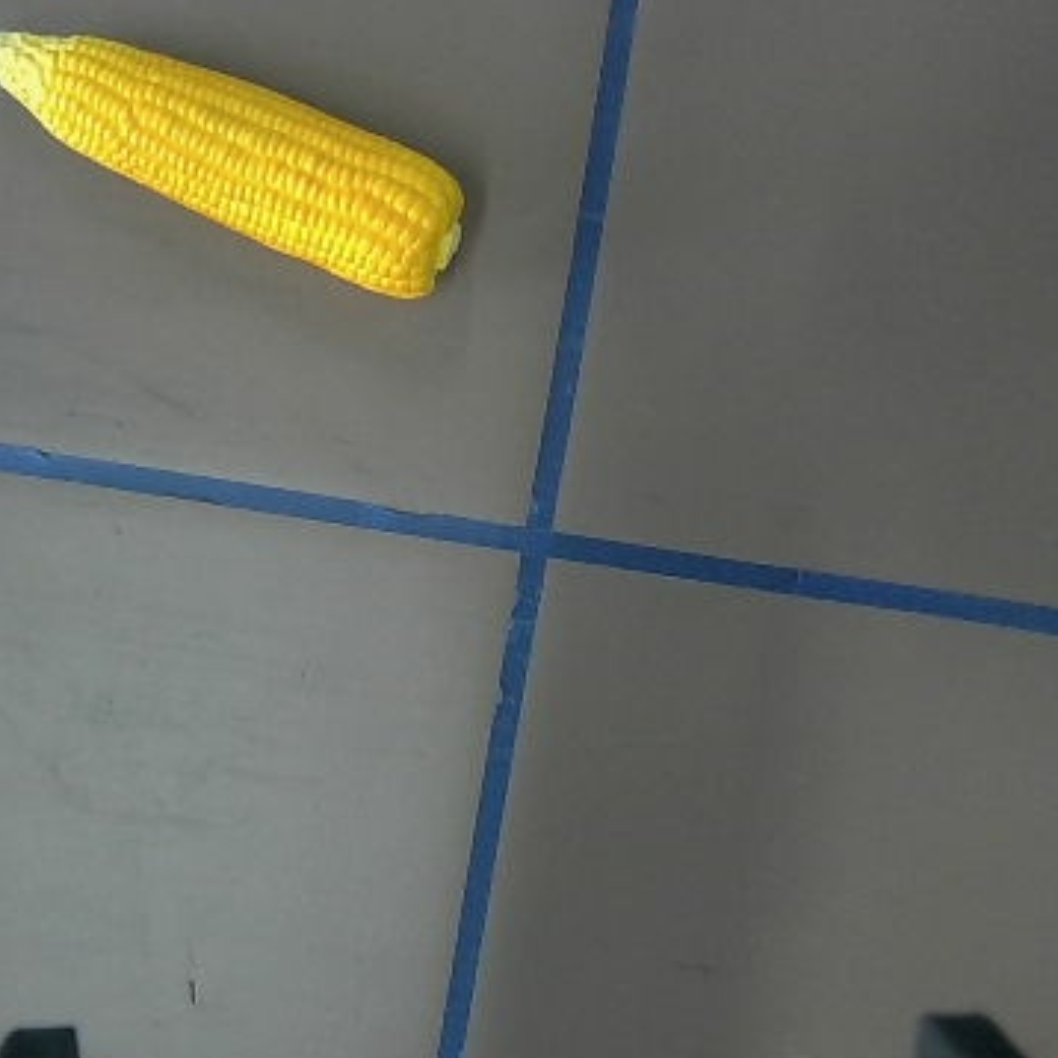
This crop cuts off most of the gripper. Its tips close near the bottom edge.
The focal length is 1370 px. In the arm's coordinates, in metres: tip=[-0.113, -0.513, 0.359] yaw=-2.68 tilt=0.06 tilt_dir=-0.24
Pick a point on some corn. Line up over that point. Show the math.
Corn: at (302, 181)
Spot straight below the gripper: (458, 652)
Error right in the picture ≈ -0.052 m
Error up in the picture ≈ 0.165 m
Picture right, in the arm's axes = (cos(yaw), sin(yaw)) = (cos(-2.68), sin(-2.68)) = (-0.895, -0.445)
Picture up, in the arm's axes = (-sin(yaw), cos(yaw)) = (0.445, -0.895)
Move = error right · picture right + error up · picture up = -0.052 · (-0.895, -0.445) + 0.165 · (0.445, -0.895) = (0.120, -0.125) m
New position = tip + move = (-0.113, -0.513) + (0.120, -0.125) = (0.007, -0.638) m
Length of the move = √(0.120² + (-0.125)²) = 0.173 m
Lined up before moving (within 0.02 m)? 0.173 ≥ 0.02, so no
